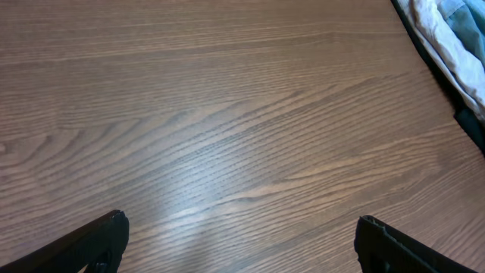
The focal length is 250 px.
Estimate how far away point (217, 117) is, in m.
0.327
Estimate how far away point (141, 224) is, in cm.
26.2
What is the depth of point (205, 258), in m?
0.271
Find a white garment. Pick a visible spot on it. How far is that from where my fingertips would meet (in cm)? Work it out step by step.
Where the fingertips would meet: at (240, 224), depth ~ 9.5 cm
White garment: at (458, 63), depth ~ 47.1 cm
Forward = object depth - fingertip depth = 47.1 - 9.5 = 37.6 cm
Right of the fingertips ~ 41.8 cm
Down from the fingertips ~ -17.7 cm
Distance = sqrt(forward**2 + right**2 + down**2) = sqrt(37.6**2 + 41.8**2 + (-17.7)**2) = 58.9 cm
